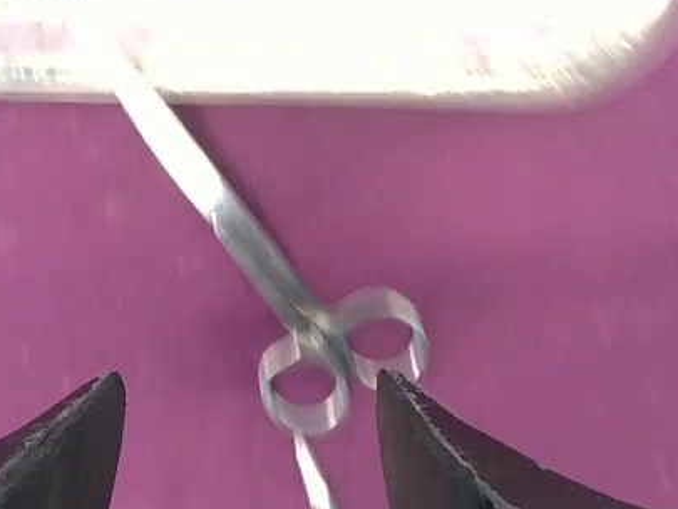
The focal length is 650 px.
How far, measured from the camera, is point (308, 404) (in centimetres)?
20.3

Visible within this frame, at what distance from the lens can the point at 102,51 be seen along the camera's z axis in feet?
0.599

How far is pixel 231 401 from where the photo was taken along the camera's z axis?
0.204m

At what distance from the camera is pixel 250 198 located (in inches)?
7.49

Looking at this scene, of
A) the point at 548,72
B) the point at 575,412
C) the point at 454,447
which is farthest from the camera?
the point at 575,412

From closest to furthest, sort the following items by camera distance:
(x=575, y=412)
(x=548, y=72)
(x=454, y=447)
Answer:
(x=454, y=447), (x=548, y=72), (x=575, y=412)

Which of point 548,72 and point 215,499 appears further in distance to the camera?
point 215,499

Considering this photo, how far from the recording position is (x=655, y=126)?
181 mm

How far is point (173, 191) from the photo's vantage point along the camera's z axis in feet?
0.625

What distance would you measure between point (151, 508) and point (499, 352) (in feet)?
0.414

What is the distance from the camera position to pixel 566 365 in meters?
0.197

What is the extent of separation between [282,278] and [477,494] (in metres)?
0.119

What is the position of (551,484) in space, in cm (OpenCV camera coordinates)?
(2.8, 3.0, 8.6)

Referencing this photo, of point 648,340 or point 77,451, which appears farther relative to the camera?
point 648,340

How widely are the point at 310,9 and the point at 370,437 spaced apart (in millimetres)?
128

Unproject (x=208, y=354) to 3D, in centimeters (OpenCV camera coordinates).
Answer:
(-4.1, 3.1, 20.1)

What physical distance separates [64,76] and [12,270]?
63 mm

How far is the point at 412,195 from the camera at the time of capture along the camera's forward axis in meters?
0.188

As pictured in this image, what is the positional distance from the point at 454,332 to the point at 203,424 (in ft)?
0.278

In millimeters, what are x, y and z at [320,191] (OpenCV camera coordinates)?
(-6, -18, 189)

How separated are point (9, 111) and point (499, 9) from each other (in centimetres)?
14.2

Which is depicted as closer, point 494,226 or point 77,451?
point 77,451

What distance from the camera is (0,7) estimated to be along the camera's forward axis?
182 mm
